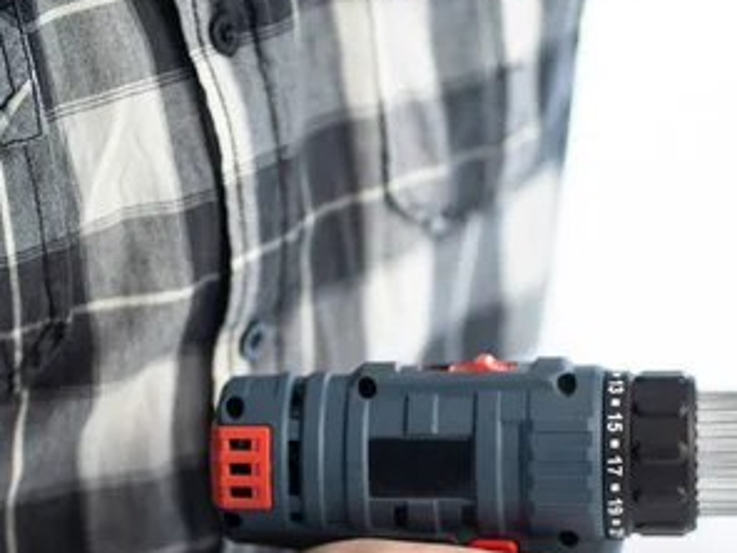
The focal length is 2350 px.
<question>Report the depth value at the drill chuck. Report lengths in cm.</question>
<answer>66 cm</answer>
<question>In three-dimensional space, how far apart are the drill body at <424, 457> and the drill chuck at <720, 454>? Report lengths in cm.</question>
<answer>8 cm</answer>
<question>Where along the depth axis is the point at <407, 225>, counting from the camera? Report lengths in cm.</question>
<answer>81 cm</answer>
<question>Is it the point at <698, 414> or the point at <344, 342> that's farther from the camera?</question>
<answer>the point at <344, 342></answer>
<question>What's the depth of the drill body at <424, 457> in this frame? Report lengths in cm.</question>
<answer>68 cm</answer>
<question>Estimate how far the point at <588, 437> lies from the point at <407, 225> in the physical scene. Report lengths in cm.</question>
<answer>18 cm</answer>
